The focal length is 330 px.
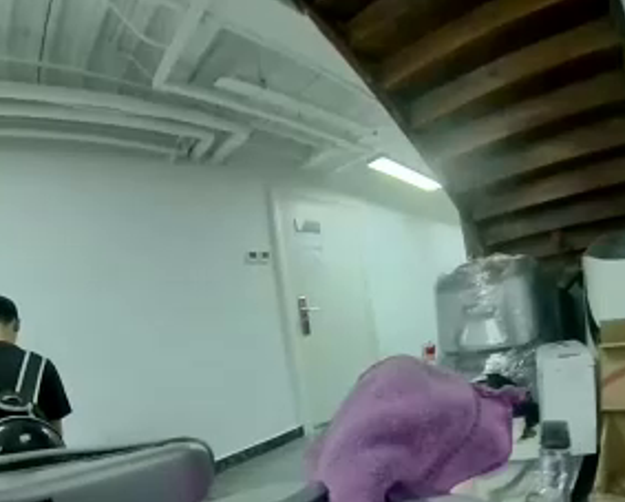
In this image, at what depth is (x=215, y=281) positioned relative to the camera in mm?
2361

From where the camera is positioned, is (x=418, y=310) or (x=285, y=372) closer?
(x=285, y=372)

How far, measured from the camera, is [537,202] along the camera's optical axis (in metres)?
1.878

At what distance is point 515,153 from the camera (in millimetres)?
1789

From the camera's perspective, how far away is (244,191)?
2.723 m

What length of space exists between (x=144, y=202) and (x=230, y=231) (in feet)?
2.127

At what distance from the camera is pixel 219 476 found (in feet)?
6.240

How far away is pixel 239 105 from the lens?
2.023m

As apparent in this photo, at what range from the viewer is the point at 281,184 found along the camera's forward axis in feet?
9.815

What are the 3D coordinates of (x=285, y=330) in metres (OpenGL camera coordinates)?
(-0.222, -0.630, -2.630)

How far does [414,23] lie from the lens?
57.45 inches

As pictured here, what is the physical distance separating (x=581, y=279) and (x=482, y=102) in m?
1.165

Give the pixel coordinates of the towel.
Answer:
(398, 427)

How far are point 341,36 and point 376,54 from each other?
0.208 metres

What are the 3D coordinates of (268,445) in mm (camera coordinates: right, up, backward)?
(-368, -1426, -2217)

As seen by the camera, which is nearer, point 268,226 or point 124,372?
point 124,372

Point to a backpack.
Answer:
[12, 430]

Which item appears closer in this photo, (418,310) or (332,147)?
(332,147)

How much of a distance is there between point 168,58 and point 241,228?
132.9cm
